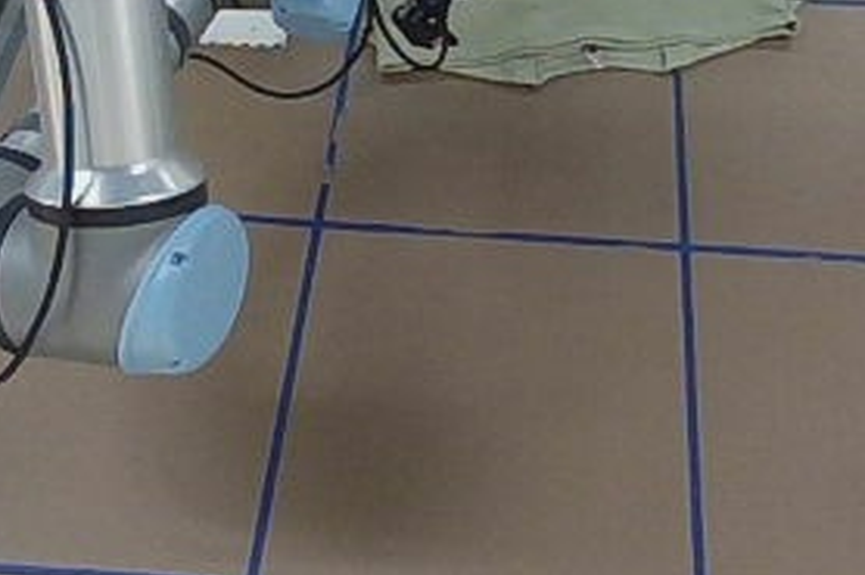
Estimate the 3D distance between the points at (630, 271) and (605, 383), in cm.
14.0
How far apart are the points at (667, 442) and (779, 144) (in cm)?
41.5
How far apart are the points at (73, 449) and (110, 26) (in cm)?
53.8
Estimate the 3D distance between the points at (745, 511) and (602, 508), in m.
0.132
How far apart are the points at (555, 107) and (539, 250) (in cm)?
21.0
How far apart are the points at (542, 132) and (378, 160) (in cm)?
19.4
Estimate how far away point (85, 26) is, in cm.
69.0
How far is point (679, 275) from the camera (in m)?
1.218
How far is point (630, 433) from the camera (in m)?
1.112
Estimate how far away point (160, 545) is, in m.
1.043
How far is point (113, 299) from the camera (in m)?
0.729
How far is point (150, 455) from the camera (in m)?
1.091
